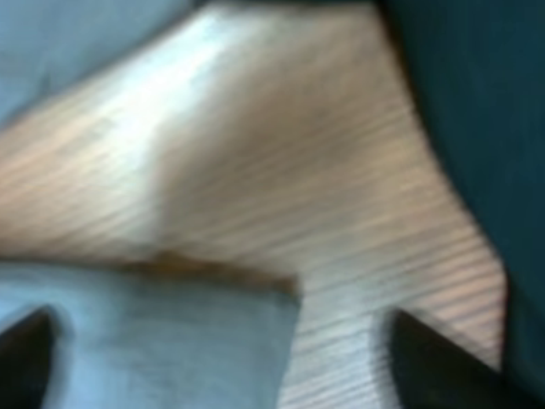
To point right at the grey cloth at x=176, y=346, I need to shift 18 mm to the left and 68 mm down.
The forward distance from the fingertips along the approach axis to the grey cloth at x=176, y=346 is 60 mm.
